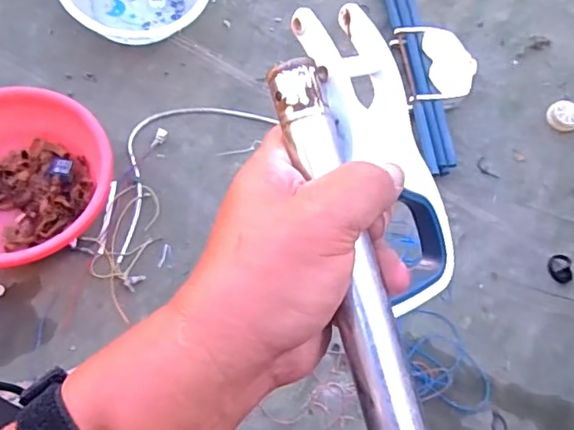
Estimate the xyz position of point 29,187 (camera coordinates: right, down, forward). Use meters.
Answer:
(-0.361, -0.038, 0.764)

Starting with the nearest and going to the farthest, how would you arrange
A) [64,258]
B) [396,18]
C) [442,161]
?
[64,258]
[442,161]
[396,18]

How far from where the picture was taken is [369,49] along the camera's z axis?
0.984 ft

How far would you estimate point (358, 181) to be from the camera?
240mm

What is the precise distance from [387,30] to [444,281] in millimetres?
738

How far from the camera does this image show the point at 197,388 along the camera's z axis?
0.224 m

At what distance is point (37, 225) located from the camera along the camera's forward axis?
0.760 metres

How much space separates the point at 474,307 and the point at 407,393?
63.4 centimetres

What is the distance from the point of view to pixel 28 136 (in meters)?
0.808

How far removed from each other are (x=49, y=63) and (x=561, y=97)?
0.849 meters

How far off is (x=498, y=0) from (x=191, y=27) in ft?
1.857

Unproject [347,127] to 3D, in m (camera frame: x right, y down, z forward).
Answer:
(0.029, -0.043, 0.282)

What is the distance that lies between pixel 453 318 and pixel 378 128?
1.976 ft

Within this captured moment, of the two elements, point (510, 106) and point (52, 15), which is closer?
point (52, 15)

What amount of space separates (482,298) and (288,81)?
2.197 ft

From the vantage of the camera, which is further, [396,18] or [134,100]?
[396,18]

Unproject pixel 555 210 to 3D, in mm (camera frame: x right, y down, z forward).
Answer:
(412, -9, 930)

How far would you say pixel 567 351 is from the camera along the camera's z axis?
2.777 ft

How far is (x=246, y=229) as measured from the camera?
0.773ft

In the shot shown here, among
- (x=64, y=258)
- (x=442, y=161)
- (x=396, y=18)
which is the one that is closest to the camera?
(x=64, y=258)

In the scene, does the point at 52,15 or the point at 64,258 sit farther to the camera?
the point at 52,15

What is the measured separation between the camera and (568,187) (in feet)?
3.085

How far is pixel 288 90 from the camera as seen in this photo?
0.267 meters
